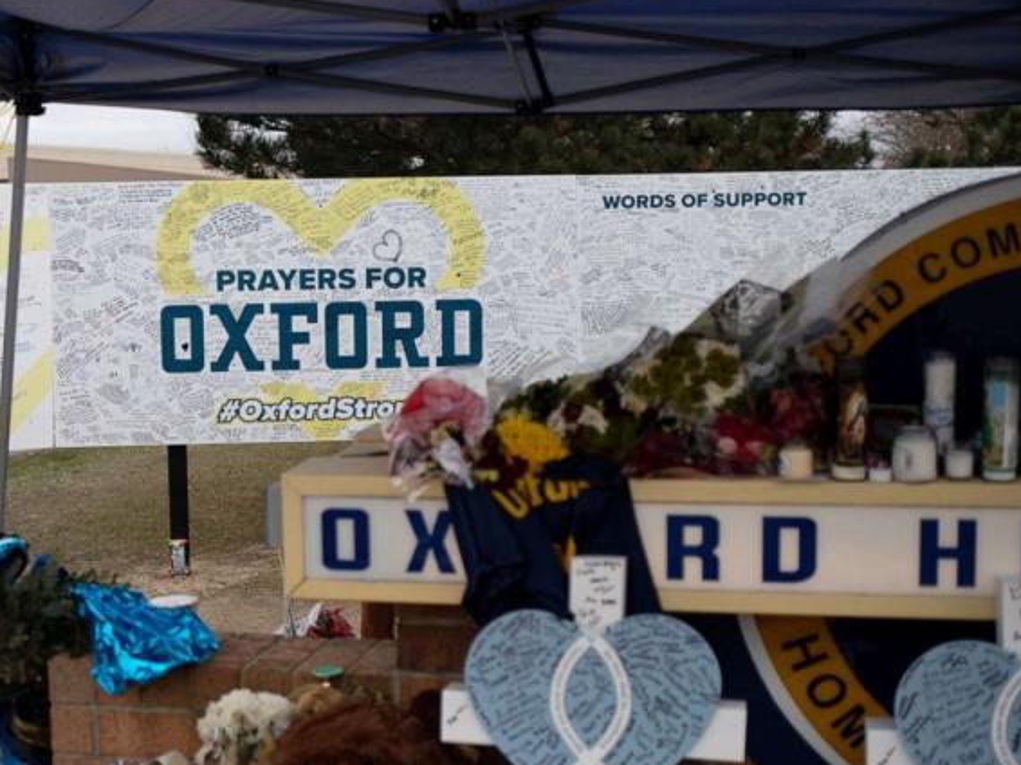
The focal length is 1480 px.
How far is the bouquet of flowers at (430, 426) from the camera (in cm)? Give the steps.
Edges: (437, 374), (437, 482)
True size ≈ 21.9 cm
Size in the image = 482 - 374 = 108 px
Distance from the camera = focal length * true size / size in the image = 1480 * 21.9 / 108 = 300.1 cm
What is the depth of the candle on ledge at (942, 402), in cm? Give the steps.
Edges: (943, 351), (941, 452)
True size ≈ 19.7 cm
Size in the image = sqrt((943 - 941)^2 + (452 - 351)^2) = 101 px
Distance from the camera = focal length * true size / size in the image = 1480 * 19.7 / 101 = 288.7 cm
